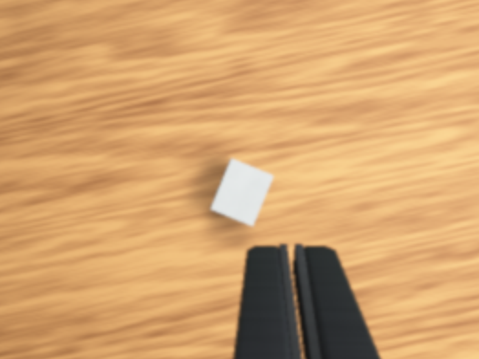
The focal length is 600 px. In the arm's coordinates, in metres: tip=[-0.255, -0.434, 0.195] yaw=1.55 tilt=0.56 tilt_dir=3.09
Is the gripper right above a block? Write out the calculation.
Block: at (242, 191)
Spot straight below the gripper: (231, 184)
Error right in the image ≈ 0.006 m
Error up in the image ≈ -0.004 m
Image right, in the arm's axes = (cos(yaw), sin(yaw)) = (cos(1.55), sin(1.55)) = (0.021, 1.000)
Image up, in the arm's axes = (-sin(yaw), cos(yaw)) = (-1.000, 0.021)
Move = error right × image right + error up × image up = 0.006 × (0.021, 1.000) + (-0.004) × (-1.000, 0.021) = (0.004, 0.006) m
Goal = tip + move = (-0.255, -0.434) + (0.004, 0.006) = (-0.251, -0.428) m
Length of the move = √(0.004² + 0.006²) = 0.007 m
Lined up (within 0.02 m)? 0.007 < 0.02, so yes
